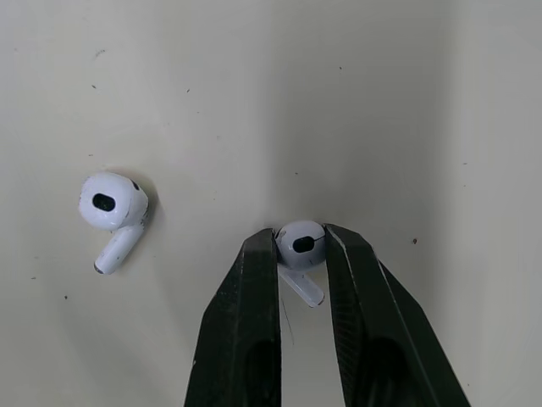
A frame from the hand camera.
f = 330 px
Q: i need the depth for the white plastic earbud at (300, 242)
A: about 0.095 meters
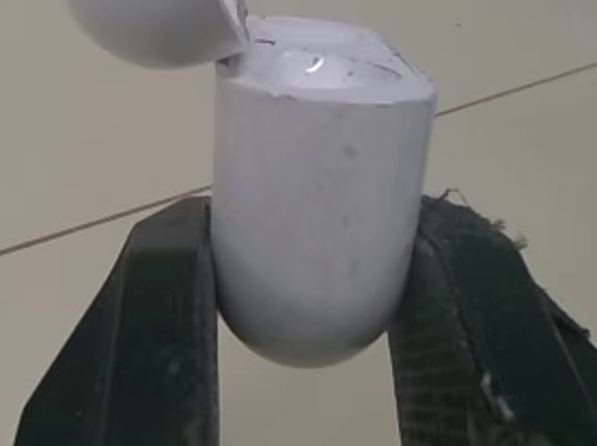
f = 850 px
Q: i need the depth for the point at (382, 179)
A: about 0.076 meters
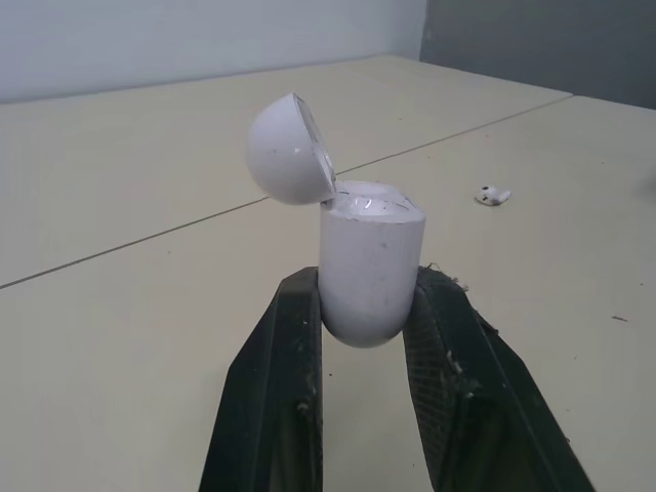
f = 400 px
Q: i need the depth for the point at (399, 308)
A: about 0.079 meters
